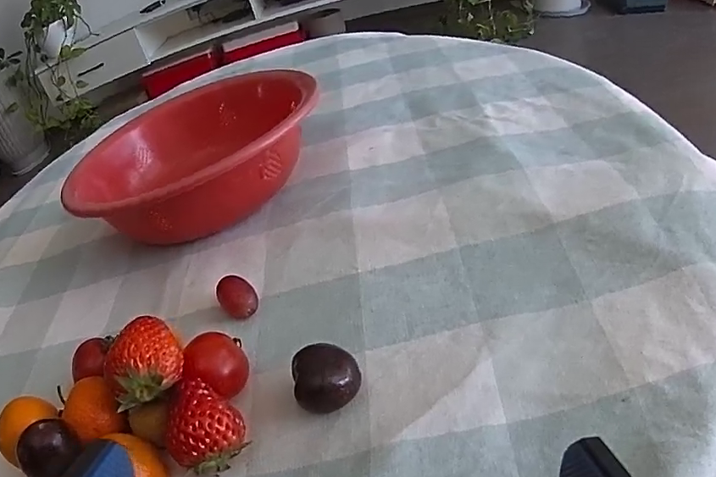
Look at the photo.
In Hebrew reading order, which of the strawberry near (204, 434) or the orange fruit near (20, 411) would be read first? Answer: the strawberry
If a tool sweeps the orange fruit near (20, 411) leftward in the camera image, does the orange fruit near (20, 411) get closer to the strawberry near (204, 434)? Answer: no
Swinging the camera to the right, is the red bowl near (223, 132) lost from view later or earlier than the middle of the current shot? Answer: earlier
